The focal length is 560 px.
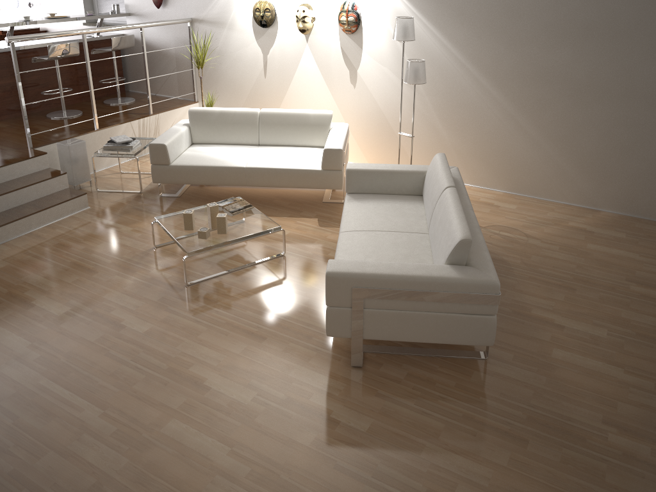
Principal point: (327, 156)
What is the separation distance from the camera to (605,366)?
308cm

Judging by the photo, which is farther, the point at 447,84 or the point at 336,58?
the point at 336,58

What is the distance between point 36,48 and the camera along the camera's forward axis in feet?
21.6

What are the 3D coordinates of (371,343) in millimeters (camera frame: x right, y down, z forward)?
(256, 1093, 3272)

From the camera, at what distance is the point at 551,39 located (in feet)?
16.0

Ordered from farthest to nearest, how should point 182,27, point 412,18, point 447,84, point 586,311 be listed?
point 182,27, point 447,84, point 412,18, point 586,311

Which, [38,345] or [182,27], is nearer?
[38,345]

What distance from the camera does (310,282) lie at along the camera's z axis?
12.8 feet

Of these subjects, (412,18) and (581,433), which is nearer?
(581,433)

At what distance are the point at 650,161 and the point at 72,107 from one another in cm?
632

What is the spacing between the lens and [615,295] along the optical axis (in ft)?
12.3

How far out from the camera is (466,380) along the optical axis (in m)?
2.98

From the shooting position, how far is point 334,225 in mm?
4768

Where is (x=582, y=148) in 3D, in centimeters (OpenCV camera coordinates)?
(226, -7, 500)

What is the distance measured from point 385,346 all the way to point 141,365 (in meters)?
1.37

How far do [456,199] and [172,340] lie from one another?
6.20 ft

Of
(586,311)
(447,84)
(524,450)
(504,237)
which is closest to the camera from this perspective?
(524,450)

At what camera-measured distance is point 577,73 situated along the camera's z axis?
4.85m

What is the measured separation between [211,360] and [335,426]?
834 mm

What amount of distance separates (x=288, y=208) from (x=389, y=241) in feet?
5.48

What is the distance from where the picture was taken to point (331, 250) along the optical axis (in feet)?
14.3

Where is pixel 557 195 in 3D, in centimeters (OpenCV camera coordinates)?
(213, 37, 523)

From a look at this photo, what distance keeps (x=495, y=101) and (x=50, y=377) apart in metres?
4.17
